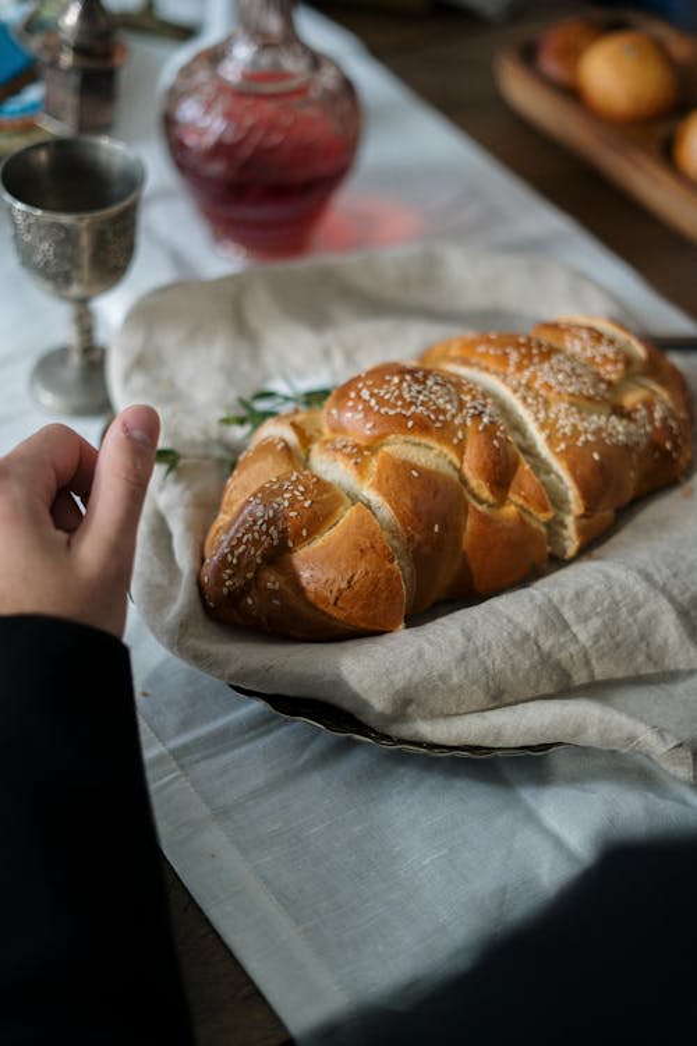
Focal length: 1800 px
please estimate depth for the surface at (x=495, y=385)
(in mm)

1030 mm

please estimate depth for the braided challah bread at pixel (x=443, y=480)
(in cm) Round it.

96 cm

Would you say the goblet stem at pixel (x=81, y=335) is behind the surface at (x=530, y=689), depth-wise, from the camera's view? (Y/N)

Y

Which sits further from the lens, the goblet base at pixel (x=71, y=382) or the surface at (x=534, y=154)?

The surface at (x=534, y=154)

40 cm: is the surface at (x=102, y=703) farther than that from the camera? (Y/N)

Y

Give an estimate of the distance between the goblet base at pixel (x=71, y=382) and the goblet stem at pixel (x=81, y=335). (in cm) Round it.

3 cm

